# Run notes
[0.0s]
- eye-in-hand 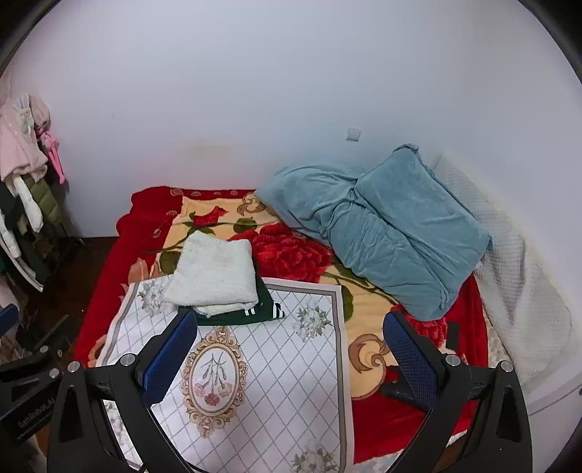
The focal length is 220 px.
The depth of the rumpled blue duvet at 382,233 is 898mm.
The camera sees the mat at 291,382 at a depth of 616mm.
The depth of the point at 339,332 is 758mm.
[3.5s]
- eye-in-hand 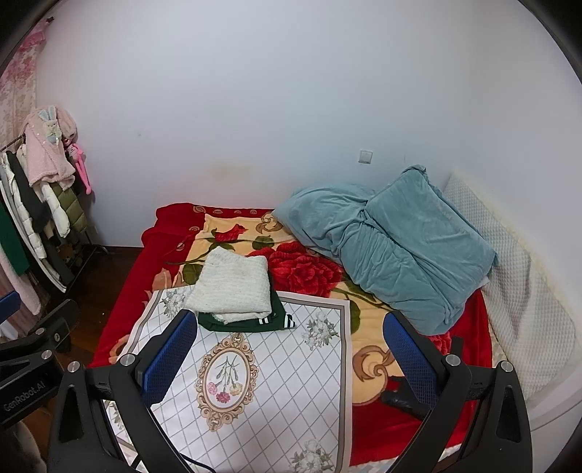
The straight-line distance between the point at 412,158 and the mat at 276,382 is 1424mm.
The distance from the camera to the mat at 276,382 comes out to 671mm.
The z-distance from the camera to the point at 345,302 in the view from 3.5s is 942mm.
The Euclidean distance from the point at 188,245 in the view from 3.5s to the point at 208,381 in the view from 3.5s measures 702mm.
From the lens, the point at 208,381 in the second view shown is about 636mm away.
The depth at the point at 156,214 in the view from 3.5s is 1260mm.
